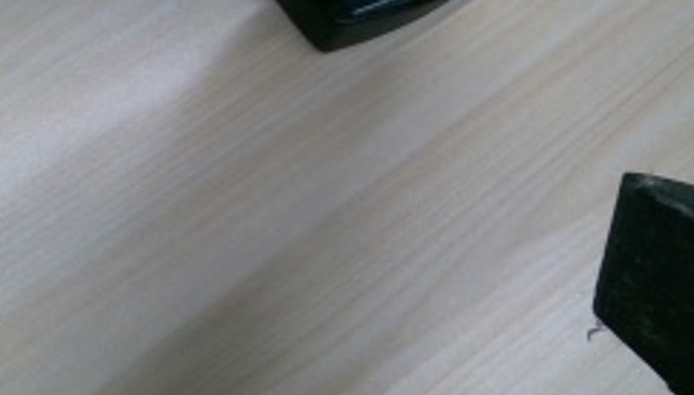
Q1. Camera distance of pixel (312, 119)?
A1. About 18.9 centimeters

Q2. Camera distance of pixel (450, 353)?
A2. About 17.8 centimeters

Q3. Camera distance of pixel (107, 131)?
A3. About 17.2 centimeters

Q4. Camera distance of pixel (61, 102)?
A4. About 17.1 centimeters

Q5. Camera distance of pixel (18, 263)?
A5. About 15.5 centimeters

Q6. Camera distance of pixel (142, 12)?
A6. About 18.5 centimeters

